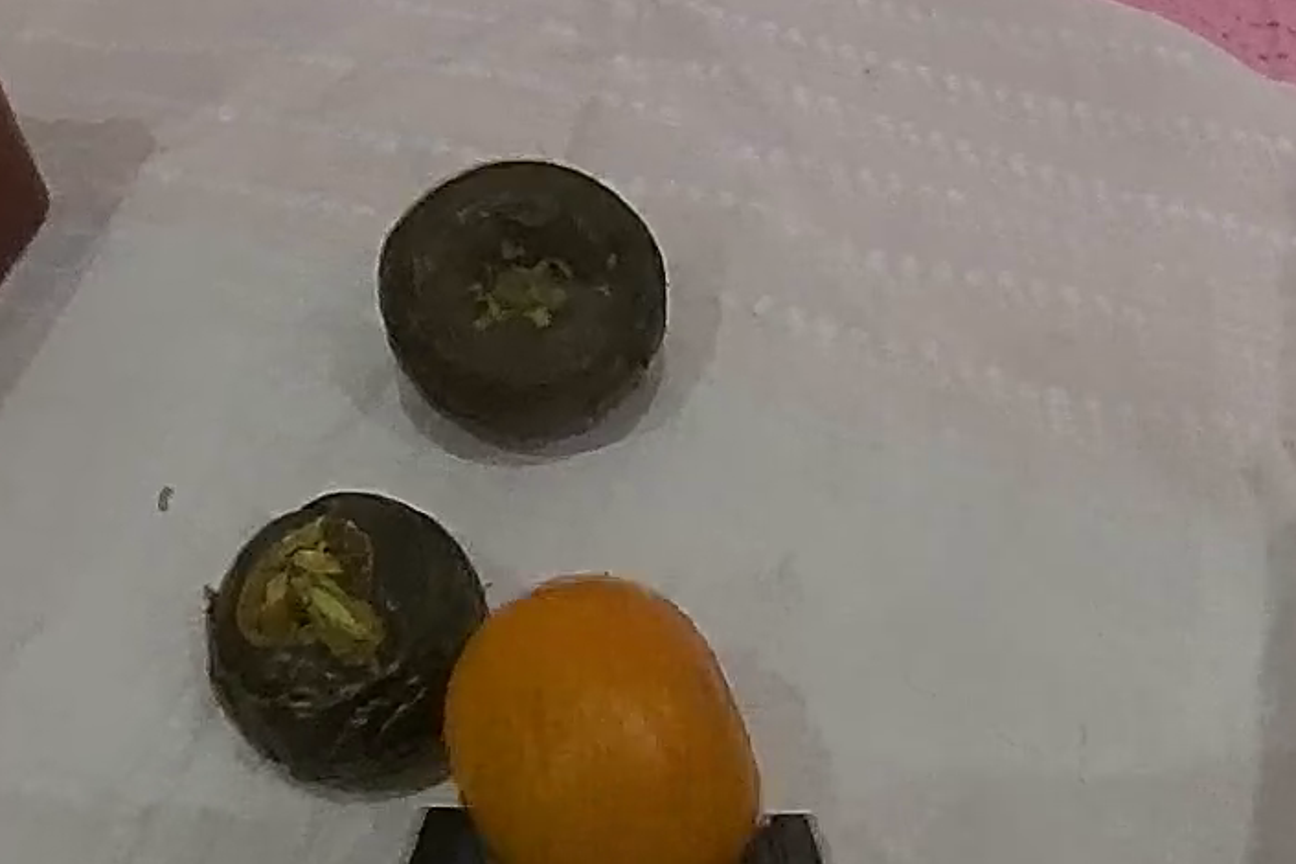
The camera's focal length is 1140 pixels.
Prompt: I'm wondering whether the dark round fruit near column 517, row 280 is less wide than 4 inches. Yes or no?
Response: yes

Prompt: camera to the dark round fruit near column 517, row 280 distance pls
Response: approx. 15.7 centimeters

